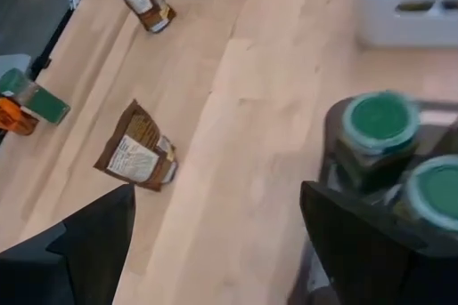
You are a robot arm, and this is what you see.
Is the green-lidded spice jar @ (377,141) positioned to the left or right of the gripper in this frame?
right
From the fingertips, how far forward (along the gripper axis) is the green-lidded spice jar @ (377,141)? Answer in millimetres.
86
